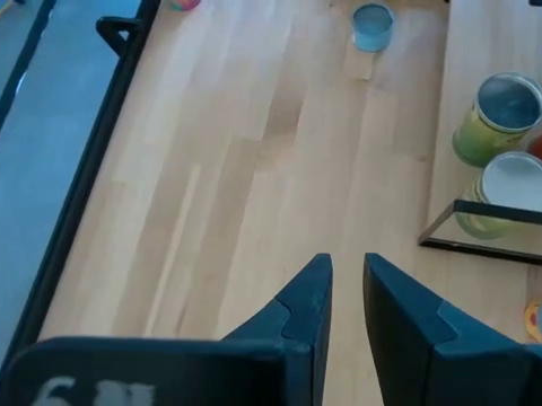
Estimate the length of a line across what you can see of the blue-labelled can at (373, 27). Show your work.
Actual span ≈ 5.8 cm
Endpoints: (352, 27), (392, 27)
Span in the image = 392 - 352 = 40 px
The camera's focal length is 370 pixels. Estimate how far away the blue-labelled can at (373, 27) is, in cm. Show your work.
Depth = focal length · actual span / span in the image = 370 · 5.8 / 40 = 53.6 cm
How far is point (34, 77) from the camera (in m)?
1.627
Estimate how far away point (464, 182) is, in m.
0.450
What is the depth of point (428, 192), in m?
0.495
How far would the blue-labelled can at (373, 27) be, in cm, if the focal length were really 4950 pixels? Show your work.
Depth = focal length · actual span / span in the image = 4950 · 5.8 / 40 = 717.8 cm
